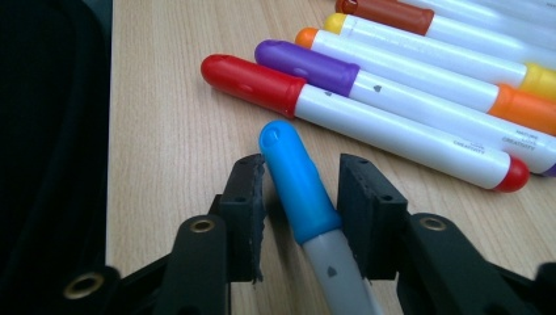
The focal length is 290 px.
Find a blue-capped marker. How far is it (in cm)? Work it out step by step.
Location: (314, 218)
Edges: (293, 231), (335, 213)
Size in pixels = √((335 - 293)² + (231 - 213)²) = 46 px
True size ≈ 1.4 cm
Depth = focal length × true size / size in pixels = 290 × 1.4 / 46 = 8.8 cm
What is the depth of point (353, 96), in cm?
12.1
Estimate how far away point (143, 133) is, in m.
0.125
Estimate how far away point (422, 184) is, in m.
0.115
